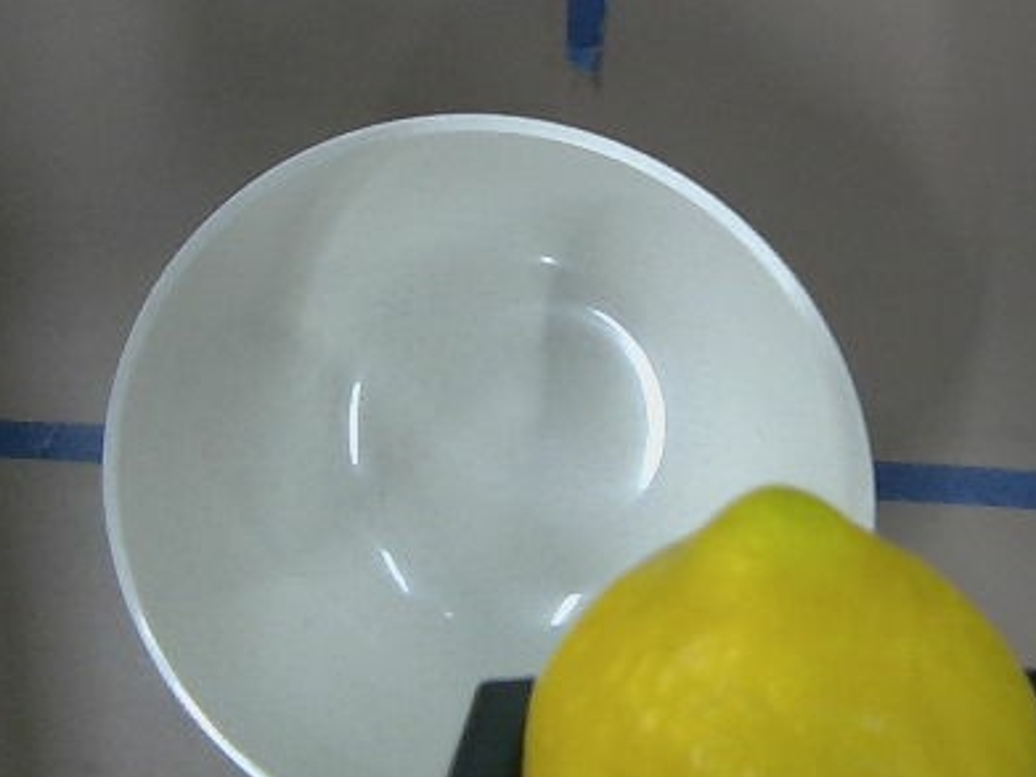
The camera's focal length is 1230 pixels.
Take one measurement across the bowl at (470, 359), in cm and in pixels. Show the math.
Physical span ≈ 14.9 cm
Opposite edges: (137, 627), (751, 229)
Span in pixels = √((751 - 137)² + (627 - 229)²) = 732 px
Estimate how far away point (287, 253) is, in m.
0.26
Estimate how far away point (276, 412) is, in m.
0.28
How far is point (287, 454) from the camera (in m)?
0.29
